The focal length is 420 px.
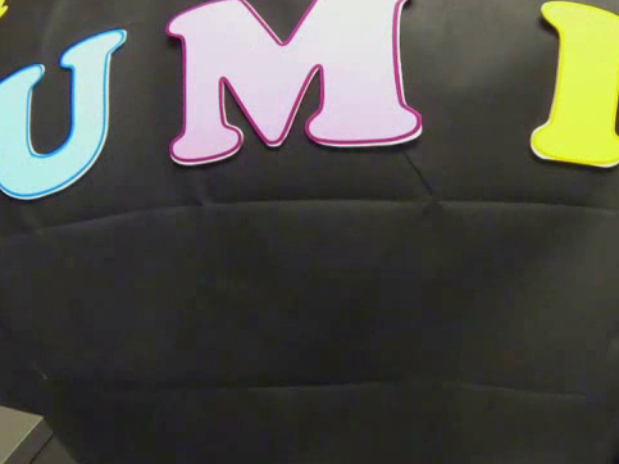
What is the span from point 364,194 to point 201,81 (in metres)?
0.203

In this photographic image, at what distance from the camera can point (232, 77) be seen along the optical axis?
0.367 meters

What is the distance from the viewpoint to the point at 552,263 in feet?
1.188

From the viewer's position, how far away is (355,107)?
360 millimetres

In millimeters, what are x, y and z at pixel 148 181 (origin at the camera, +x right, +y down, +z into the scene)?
(-166, -67, 409)

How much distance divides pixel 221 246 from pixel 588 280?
0.372 metres

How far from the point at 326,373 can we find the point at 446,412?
144mm

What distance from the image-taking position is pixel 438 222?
1.230 ft

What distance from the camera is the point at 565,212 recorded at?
0.351 meters

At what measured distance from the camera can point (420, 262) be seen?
1.267ft

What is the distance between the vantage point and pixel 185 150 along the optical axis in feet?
1.295

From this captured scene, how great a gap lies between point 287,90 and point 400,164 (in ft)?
0.425

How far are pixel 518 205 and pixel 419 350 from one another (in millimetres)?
195

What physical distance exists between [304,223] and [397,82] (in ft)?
0.558

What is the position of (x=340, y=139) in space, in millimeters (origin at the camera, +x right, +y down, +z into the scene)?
(23, -96, 369)

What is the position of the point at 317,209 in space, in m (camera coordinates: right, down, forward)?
(0.006, -0.024, 0.391)

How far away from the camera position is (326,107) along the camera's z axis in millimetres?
364

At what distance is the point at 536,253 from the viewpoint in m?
0.364
